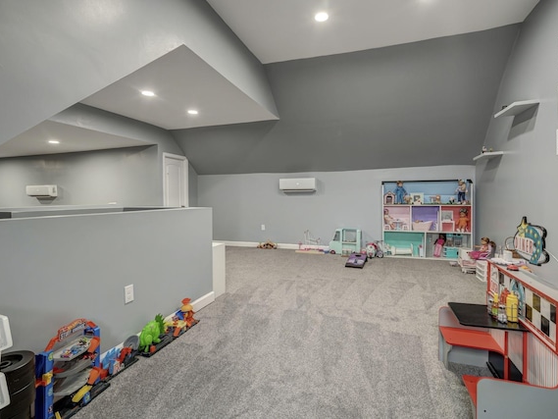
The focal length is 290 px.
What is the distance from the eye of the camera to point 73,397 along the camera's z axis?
4.96ft

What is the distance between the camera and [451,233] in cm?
491

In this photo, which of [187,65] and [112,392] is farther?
[187,65]

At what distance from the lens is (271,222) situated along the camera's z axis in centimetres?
615

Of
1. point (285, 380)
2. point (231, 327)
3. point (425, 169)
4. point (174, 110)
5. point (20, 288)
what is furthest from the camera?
point (425, 169)

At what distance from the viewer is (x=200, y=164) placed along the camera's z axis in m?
6.25

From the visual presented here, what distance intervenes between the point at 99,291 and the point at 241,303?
140cm

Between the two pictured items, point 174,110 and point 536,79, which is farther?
point 174,110

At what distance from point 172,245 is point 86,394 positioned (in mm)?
1141

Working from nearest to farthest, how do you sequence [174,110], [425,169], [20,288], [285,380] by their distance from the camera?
1. [20,288]
2. [285,380]
3. [174,110]
4. [425,169]

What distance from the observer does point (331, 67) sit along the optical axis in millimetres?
3680

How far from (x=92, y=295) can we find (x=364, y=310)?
2.22 m

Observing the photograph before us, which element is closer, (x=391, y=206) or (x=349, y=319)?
(x=349, y=319)

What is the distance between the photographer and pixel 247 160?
5864 mm

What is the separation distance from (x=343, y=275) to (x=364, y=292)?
0.73m

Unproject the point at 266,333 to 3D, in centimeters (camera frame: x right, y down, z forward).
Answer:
(-10, 98, 233)

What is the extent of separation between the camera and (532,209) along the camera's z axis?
2740 mm

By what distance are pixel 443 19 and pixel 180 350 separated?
3702 millimetres

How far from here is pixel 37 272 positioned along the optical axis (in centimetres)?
150

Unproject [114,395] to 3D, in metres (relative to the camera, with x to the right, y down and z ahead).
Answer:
(-0.90, 1.02, 1.61)

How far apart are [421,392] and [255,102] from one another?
3.27 metres

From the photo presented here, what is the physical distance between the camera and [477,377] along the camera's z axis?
1.62m

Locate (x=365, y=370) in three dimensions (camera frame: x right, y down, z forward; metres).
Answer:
(0.54, 1.01, 1.84)
